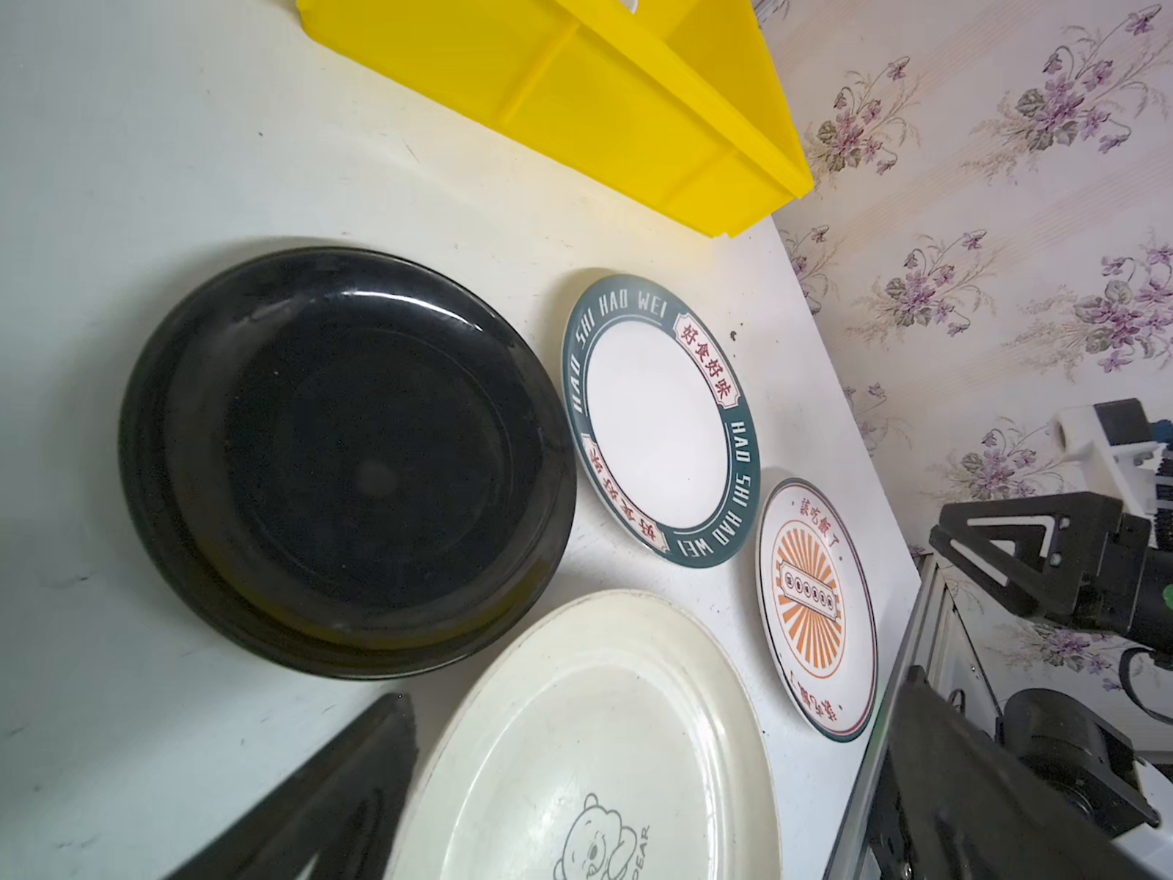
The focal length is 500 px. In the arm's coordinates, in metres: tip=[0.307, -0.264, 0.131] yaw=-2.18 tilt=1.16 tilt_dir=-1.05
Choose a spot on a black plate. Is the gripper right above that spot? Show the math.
Black plate: pixel (347, 460)
Where the gripper would land: (432, 728)
Offset right in the picture ≈ -0.042 m
Offset up in the picture ≈ 0.079 m
Picture right, in the arm's axes = (cos(yaw), sin(yaw)) = (cos(-2.18), sin(-2.18)) = (-0.572, -0.820)
Picture up, in the arm's axes = (-sin(yaw), cos(yaw)) = (0.820, -0.572)
Move = offset right * picture right + offset up * picture up = -0.042 * (-0.572, -0.820) + 0.079 * (0.820, -0.572) = (0.089, -0.011) m
Target = tip + move = (0.307, -0.264) + (0.089, -0.011) = (0.396, -0.275) m
Distance to move = sqrt(0.089^2 + (-0.011)^2) = 0.090 m
Lined up (within 0.02 m)? 0.090 >= 0.02, so no
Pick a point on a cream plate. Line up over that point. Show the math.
Cream plate: pixel (597, 771)
Where the gripper would land: (432, 728)
Offset right in the picture ≈ 0.086 m
Offset up in the picture ≈ -0.016 m
Picture right, in the arm's axes = (cos(yaw), sin(yaw)) = (cos(-2.18), sin(-2.18)) = (-0.572, -0.820)
Picture up, in the arm's axes = (-sin(yaw), cos(yaw)) = (0.820, -0.572)
Move = offset right * picture right + offset up * picture up = 0.086 * (-0.572, -0.820) + (-0.016) * (0.820, -0.572) = (-0.062, -0.061) m
Target = tip + move = (0.307, -0.264) + (-0.062, -0.061) = (0.245, -0.325) m
Distance to move = sqrt((-0.062)^2 + (-0.061)^2) = 0.087 m
Lined up already (within 0.02 m)? 0.087 >= 0.02, so no
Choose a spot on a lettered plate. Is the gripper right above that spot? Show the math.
Lettered plate: pixel (655, 401)
Where the gripper would land: (432, 728)
Offset right in the picture ≈ 0.116 m
Offset up in the picture ≈ 0.173 m
Picture right, in the arm's axes = (cos(yaw), sin(yaw)) = (cos(-2.18), sin(-2.18)) = (-0.572, -0.820)
Picture up, in the arm's axes = (-sin(yaw), cos(yaw)) = (0.820, -0.572)
Move = offset right * picture right + offset up * picture up = 0.116 * (-0.572, -0.820) + 0.173 * (0.820, -0.572) = (0.076, -0.194) m
Target = tip + move = (0.307, -0.264) + (0.076, -0.194) = (0.383, -0.458) m
Distance to move = sqrt(0.076^2 + (-0.194)^2) = 0.208 m
Lined up (within 0.02 m)? 0.208 >= 0.02, so no
